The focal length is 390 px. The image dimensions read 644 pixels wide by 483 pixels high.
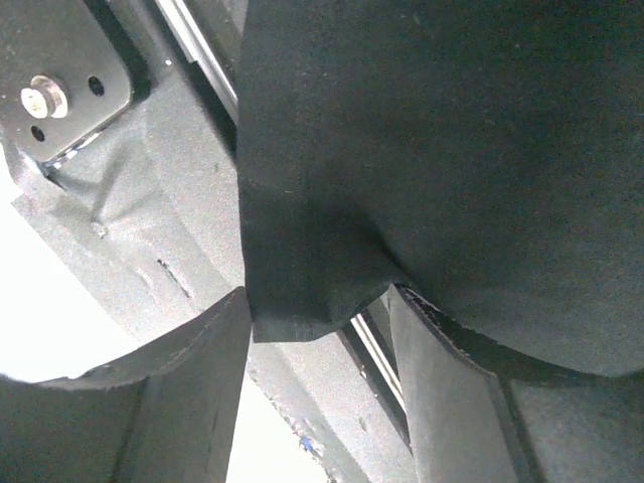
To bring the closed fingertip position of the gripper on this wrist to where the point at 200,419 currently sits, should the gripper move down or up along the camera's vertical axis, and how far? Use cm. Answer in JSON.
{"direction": "down", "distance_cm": 2.1}

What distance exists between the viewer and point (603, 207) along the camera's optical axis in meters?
0.110

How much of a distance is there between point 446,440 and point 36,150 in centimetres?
16.8

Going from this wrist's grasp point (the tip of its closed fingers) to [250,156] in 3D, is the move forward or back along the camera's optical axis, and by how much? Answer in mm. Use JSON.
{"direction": "back", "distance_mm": 26}

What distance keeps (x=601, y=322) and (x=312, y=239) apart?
99 mm

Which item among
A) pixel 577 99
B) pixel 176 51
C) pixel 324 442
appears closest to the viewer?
pixel 577 99

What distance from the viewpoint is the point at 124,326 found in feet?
0.686

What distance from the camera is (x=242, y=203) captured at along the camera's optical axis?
13.2 centimetres

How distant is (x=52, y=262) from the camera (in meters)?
0.198

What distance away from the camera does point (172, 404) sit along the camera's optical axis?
7.1cm

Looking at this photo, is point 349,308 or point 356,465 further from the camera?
point 356,465

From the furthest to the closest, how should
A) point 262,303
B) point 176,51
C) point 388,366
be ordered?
1. point 388,366
2. point 262,303
3. point 176,51

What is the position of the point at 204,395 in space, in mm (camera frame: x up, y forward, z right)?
(-34, 89, -27)

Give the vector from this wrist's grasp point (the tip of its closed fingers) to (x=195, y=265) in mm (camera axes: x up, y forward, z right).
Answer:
(10, 18, -53)

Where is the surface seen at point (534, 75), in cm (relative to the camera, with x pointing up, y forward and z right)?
(4.3, 9.7, 5.3)

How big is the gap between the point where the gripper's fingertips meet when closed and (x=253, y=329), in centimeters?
3.1

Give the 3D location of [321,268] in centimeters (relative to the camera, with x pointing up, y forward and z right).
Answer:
(-0.8, 13.9, -0.1)

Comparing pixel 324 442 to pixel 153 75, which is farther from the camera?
pixel 324 442

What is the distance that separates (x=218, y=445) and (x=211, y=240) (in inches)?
3.15

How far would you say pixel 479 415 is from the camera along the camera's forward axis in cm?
6.4

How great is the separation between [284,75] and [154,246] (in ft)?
0.318

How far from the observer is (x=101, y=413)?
0.049m

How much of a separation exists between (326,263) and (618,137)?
0.090m

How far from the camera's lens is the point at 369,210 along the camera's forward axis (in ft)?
0.437

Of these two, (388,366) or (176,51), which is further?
(388,366)

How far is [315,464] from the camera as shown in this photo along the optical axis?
232mm

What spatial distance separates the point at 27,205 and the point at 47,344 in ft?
0.383
